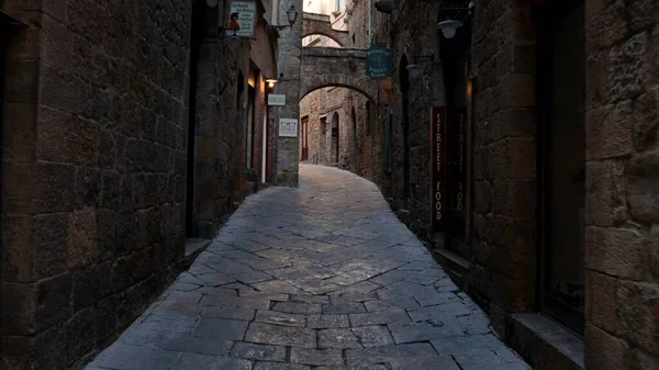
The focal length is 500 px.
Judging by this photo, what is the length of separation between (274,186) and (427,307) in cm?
979

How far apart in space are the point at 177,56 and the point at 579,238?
368 centimetres

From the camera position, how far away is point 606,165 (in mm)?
2236

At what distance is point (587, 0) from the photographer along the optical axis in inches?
96.0

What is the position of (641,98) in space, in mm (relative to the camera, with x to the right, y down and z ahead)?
(1249, -347, 1984)

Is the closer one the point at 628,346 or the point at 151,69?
the point at 628,346

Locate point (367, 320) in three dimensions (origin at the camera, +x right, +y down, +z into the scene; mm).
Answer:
(305, 1087, 3994)

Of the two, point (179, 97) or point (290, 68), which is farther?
point (290, 68)

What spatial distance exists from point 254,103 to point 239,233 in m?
4.72

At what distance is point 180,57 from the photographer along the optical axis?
186 inches

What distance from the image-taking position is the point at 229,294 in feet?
14.5

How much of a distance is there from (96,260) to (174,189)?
5.38 ft

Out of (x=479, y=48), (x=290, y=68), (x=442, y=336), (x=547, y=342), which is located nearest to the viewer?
(x=547, y=342)

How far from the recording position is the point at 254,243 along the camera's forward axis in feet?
20.7

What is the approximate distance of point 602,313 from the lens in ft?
7.38

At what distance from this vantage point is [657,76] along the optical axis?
189 cm

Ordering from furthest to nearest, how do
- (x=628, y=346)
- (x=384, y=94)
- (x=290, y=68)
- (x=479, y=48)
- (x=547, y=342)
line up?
1. (x=290, y=68)
2. (x=384, y=94)
3. (x=479, y=48)
4. (x=547, y=342)
5. (x=628, y=346)

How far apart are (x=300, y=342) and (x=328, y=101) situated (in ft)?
65.0

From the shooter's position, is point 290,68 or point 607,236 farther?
point 290,68

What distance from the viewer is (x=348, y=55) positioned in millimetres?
16047

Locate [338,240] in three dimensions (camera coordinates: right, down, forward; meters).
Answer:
(0.13, 0.75, 6.66)

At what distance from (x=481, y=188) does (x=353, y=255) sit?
2.20 metres

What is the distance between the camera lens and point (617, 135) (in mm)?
2152
